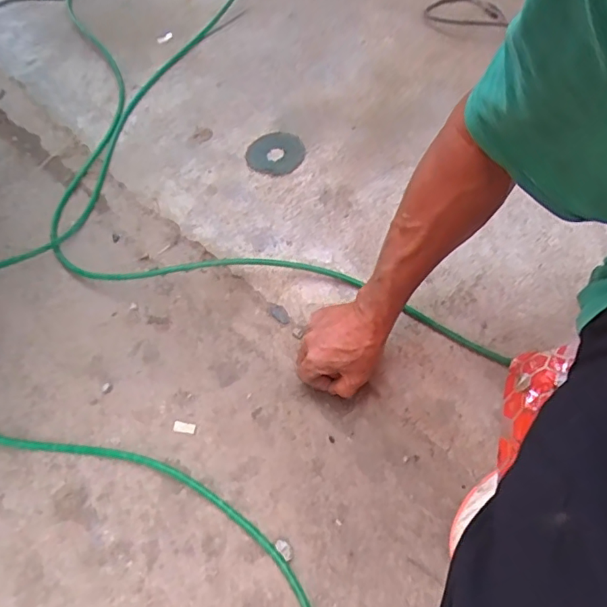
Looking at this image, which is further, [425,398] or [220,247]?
[220,247]

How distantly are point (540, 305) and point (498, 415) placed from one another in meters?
0.162

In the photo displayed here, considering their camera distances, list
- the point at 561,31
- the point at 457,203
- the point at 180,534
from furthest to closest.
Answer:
the point at 180,534 > the point at 457,203 > the point at 561,31

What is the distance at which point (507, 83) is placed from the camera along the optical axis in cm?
35.4

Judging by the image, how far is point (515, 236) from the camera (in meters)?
0.723

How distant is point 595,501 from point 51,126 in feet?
3.508

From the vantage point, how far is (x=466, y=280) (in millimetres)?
692

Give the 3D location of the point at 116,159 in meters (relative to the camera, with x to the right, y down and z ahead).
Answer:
(-0.322, -0.248, 0.882)

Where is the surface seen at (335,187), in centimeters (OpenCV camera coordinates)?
(5.0, -18.1, 80.2)

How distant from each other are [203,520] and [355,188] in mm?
512

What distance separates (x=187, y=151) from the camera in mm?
875

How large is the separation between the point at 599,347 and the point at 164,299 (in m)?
0.561

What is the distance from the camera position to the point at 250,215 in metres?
0.798

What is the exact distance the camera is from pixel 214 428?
2.026ft

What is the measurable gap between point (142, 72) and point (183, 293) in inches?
20.30

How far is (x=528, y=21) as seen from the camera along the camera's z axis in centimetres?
29.8

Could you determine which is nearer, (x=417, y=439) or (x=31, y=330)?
(x=417, y=439)

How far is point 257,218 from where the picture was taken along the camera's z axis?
0.791 metres

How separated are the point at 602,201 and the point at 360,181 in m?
0.486

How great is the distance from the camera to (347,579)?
1.730 feet

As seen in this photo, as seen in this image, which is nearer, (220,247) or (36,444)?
(36,444)

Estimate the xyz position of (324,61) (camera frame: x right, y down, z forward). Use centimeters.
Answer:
(4.1, -45.9, 96.7)

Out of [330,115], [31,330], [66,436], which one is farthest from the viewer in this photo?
[330,115]
